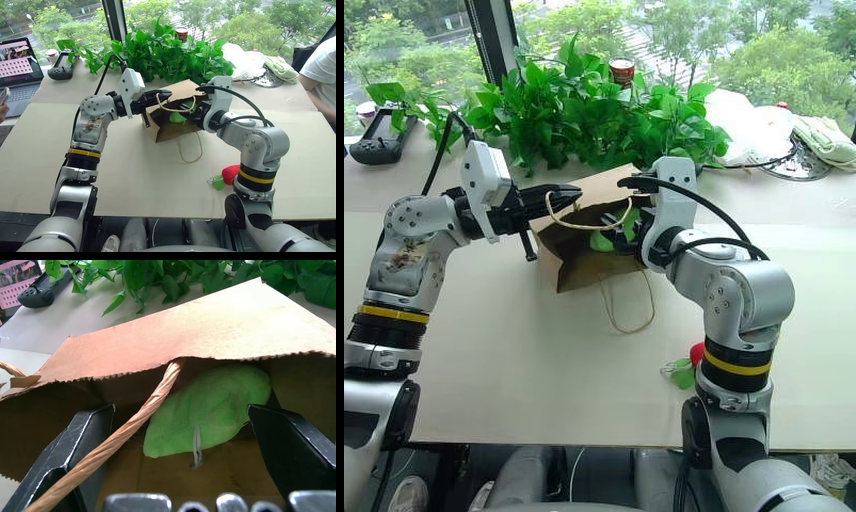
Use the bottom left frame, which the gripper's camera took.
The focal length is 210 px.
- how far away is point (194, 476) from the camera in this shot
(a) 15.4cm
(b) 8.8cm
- (a)
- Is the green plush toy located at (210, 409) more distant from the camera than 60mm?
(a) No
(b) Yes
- (b)
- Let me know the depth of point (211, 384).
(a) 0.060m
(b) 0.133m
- (b)
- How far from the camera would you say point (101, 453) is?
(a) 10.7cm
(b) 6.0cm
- (b)
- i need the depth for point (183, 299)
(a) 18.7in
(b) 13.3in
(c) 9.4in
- (b)
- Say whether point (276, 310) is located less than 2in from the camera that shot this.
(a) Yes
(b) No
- (b)
